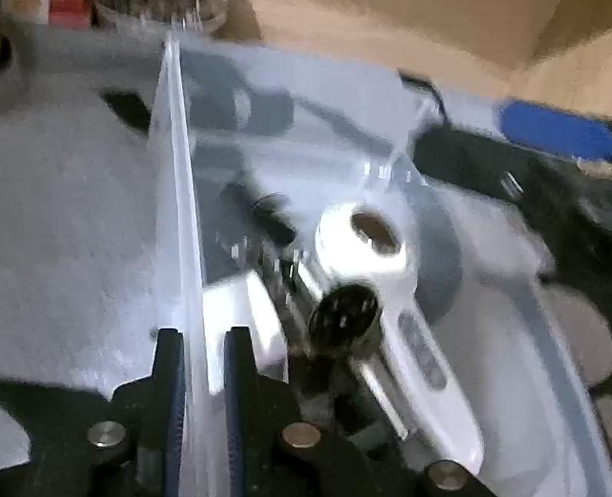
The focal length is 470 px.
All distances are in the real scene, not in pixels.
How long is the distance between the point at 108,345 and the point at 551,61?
59.0cm

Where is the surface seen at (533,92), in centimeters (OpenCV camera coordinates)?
(30.8, -19.4, 54.7)

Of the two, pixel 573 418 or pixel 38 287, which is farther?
pixel 573 418

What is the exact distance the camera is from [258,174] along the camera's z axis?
28.2 cm

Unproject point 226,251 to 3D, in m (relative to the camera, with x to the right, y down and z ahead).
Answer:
(-0.038, 0.002, 0.226)

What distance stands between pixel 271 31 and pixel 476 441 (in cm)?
40.1

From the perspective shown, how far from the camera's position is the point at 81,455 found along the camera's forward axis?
0.067m

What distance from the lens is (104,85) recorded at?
0.277m

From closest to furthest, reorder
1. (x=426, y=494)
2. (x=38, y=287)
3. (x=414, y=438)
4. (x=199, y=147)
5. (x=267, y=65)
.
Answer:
(x=426, y=494)
(x=38, y=287)
(x=414, y=438)
(x=267, y=65)
(x=199, y=147)

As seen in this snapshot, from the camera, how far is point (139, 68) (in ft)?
0.957

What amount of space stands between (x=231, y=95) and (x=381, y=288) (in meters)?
0.130

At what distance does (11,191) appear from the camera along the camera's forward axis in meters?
0.207

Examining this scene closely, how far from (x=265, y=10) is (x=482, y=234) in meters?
0.286

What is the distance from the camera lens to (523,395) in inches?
10.21

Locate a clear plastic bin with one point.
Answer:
(182, 158)

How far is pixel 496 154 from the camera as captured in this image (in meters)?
0.136

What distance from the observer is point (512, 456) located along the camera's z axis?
22.7 centimetres

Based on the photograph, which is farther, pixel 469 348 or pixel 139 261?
pixel 469 348
